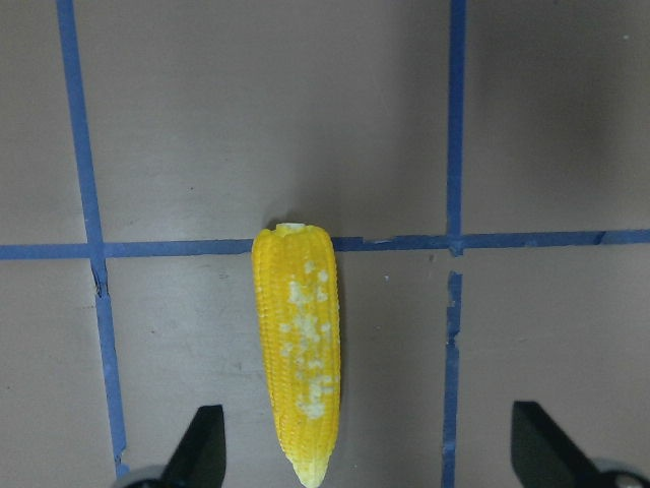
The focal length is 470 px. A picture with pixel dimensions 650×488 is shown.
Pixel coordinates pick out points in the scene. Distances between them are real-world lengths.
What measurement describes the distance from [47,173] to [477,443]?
1.156 feet

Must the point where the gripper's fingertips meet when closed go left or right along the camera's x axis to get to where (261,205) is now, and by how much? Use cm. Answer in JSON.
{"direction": "left", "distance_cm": 5.6}

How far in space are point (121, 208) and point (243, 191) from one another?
0.079 metres

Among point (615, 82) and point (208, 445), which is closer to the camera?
point (208, 445)

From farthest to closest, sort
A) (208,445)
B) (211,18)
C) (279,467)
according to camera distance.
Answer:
(279,467), (211,18), (208,445)

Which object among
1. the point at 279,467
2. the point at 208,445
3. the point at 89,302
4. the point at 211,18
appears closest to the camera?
the point at 208,445

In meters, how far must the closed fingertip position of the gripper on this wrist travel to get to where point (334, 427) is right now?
0.156

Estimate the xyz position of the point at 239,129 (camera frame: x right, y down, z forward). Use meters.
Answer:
(-0.056, -0.073, 0.297)

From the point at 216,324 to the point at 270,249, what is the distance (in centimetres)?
8.4

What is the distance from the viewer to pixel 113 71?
287 millimetres

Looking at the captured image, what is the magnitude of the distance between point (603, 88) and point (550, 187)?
70mm

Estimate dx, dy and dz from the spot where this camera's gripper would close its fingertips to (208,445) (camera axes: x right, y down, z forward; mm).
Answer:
(-45, -3, -33)

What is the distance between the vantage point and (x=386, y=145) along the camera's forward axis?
30.4 cm

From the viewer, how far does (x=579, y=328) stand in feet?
1.105

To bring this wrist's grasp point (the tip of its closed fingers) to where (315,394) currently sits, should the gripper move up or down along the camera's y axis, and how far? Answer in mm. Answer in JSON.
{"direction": "down", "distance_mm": 33}

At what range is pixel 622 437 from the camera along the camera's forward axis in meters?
0.357

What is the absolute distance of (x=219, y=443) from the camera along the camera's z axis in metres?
0.141

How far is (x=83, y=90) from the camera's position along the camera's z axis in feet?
0.945

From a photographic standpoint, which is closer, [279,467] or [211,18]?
[211,18]

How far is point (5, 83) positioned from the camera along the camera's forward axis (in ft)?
0.935

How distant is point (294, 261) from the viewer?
0.268m

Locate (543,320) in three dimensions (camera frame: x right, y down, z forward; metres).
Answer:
(0.153, 0.053, 0.334)

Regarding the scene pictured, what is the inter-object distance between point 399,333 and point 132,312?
18.3 centimetres

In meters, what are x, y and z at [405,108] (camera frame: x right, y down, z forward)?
(0.050, -0.088, 0.300)

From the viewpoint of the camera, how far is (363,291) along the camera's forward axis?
12.71 inches

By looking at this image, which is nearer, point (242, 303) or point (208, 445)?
point (208, 445)

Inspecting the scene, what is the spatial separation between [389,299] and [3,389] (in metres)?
0.274
